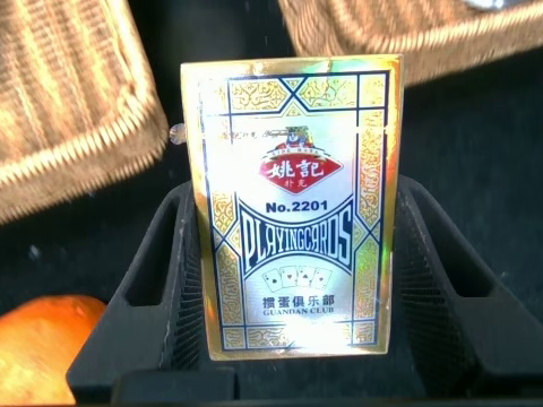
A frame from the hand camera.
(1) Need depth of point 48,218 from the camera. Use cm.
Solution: 20.5 cm
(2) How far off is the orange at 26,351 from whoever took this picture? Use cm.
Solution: 13.9 cm
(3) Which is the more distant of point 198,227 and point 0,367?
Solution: point 0,367
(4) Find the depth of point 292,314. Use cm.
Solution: 11.2 cm
